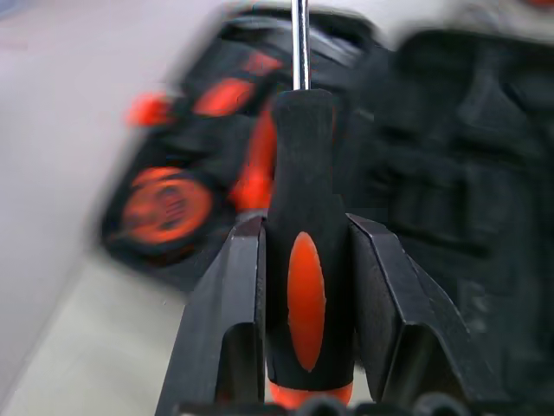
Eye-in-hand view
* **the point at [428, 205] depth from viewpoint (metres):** 0.195
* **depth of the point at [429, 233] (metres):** 0.193
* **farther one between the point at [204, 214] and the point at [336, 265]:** point at [204, 214]
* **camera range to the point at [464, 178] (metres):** 0.197
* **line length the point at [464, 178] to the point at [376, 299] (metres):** 0.164
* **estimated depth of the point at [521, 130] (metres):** 0.211
